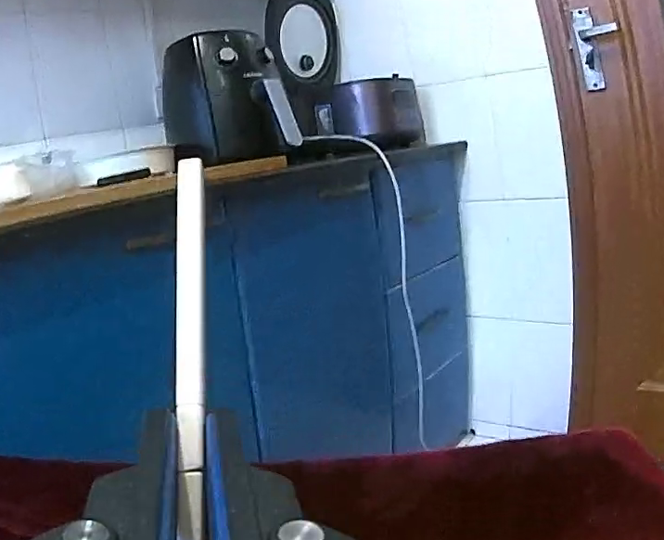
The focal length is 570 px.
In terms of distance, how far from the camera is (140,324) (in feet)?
2.250

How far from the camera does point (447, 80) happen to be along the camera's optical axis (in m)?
1.348

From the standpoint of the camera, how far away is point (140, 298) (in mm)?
685

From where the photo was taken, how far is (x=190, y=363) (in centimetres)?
12.5

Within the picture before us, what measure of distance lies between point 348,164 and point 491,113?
51.1 centimetres

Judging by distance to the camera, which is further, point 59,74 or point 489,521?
point 59,74

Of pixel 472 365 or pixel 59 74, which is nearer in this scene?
pixel 59 74

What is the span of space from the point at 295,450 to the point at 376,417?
0.253 metres

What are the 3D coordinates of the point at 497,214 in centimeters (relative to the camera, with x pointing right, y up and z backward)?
(41.4, 13.3, -136.4)

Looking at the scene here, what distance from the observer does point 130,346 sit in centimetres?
67.5

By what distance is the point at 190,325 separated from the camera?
12.9 cm

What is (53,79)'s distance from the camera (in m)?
1.063

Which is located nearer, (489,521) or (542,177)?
(489,521)

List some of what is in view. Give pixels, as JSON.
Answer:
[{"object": "thin white knife-like utensil", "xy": [188, 287]}]

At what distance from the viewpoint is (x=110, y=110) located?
1.178 m

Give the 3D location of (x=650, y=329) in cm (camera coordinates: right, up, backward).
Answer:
(74.5, -12.7, -115.7)

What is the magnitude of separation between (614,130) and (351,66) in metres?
0.726

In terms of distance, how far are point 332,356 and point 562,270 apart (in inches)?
25.37
